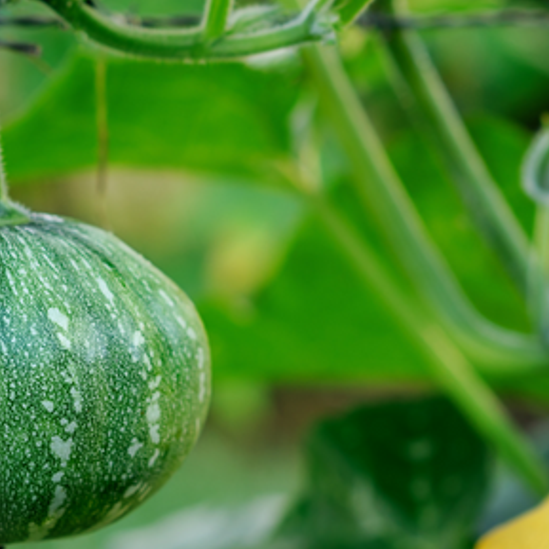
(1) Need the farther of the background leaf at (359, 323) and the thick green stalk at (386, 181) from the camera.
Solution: background leaf
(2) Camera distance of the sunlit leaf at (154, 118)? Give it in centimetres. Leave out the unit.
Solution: 61
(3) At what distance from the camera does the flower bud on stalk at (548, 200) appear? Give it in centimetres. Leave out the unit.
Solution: 53
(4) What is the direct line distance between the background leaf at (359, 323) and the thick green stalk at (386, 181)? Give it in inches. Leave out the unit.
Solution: 4
